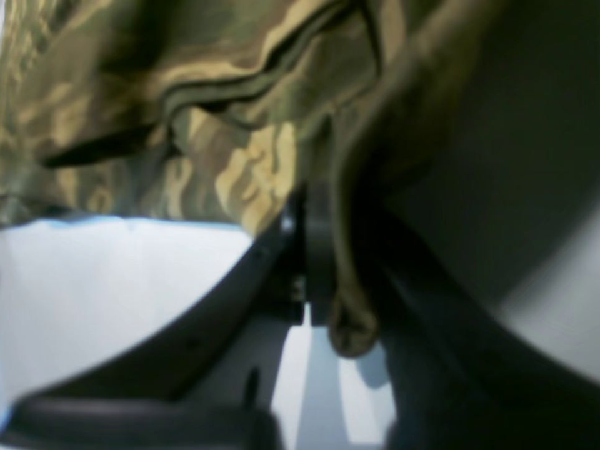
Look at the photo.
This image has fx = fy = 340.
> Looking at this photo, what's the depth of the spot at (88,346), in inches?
Roughly 11.6 inches
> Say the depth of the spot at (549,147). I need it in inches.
Roughly 3.9 inches
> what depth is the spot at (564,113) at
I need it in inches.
Roughly 3.8 inches
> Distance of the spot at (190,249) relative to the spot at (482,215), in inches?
Roughly 6.2 inches
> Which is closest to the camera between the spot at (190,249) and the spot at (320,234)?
The spot at (320,234)
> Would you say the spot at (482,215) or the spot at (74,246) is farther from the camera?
The spot at (74,246)
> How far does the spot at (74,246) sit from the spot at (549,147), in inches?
Roughly 13.9 inches
